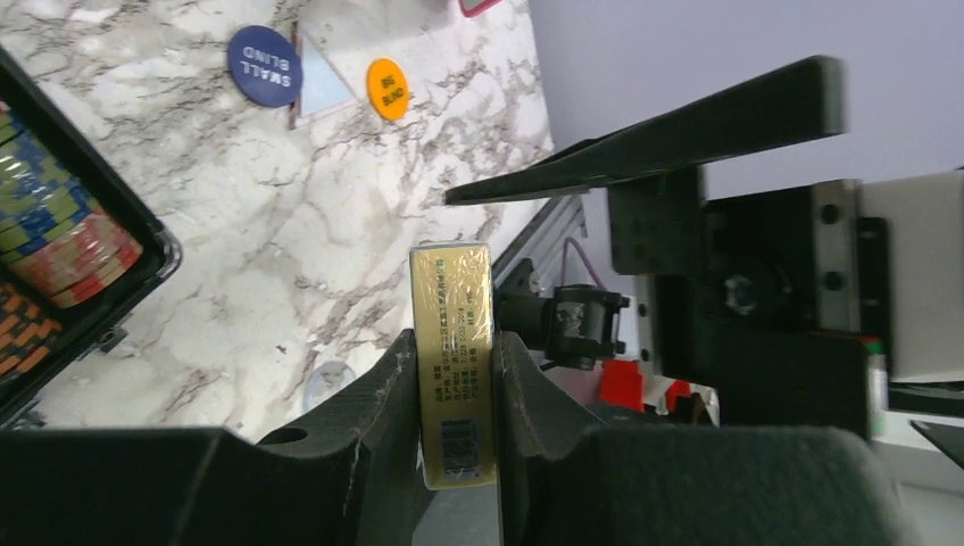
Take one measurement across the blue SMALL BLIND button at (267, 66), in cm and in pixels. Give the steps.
Actual span ≈ 4.5 cm
Edges: (227, 66), (300, 66)
Span in the image = 300 - 227 = 73 px
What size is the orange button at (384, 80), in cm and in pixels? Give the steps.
Actual span ≈ 4.9 cm
Edges: (377, 59), (397, 119)
Span in the image = √((397 - 377)² + (119 - 59)²) = 63 px
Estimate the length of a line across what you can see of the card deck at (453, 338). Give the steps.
Actual span ≈ 6.4 cm
Edges: (448, 243), (463, 487)
Span in the image = √((463 - 448)² + (487 - 243)²) = 244 px
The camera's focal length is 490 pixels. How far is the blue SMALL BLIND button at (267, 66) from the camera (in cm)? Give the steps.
Depth = focal length · actual span / span in the image = 490 · 4.5 / 73 = 30.2 cm
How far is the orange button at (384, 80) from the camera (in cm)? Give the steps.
Depth = focal length · actual span / span in the image = 490 · 4.9 / 63 = 38.1 cm
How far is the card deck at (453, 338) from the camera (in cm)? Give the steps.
Depth = focal length · actual span / span in the image = 490 · 6.4 / 244 = 12.9 cm
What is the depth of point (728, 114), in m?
0.144
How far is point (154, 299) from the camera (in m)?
0.260
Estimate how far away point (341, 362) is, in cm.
37.9
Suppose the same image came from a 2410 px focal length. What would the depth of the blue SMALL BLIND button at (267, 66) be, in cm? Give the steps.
Depth = focal length · actual span / span in the image = 2410 · 4.5 / 73 = 148.6 cm
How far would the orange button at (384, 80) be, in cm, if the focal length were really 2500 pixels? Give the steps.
Depth = focal length · actual span / span in the image = 2500 · 4.9 / 63 = 194.4 cm
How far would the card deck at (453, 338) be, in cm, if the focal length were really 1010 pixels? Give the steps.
Depth = focal length · actual span / span in the image = 1010 · 6.4 / 244 = 26.5 cm
